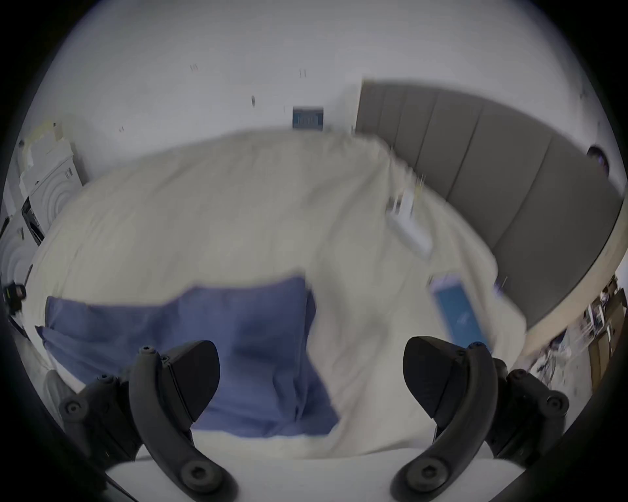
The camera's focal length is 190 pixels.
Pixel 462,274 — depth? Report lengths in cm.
26.8 cm
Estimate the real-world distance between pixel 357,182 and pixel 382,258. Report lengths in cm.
27.4 cm
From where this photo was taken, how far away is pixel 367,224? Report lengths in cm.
37.1 cm
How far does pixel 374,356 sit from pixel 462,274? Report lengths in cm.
22.4 cm
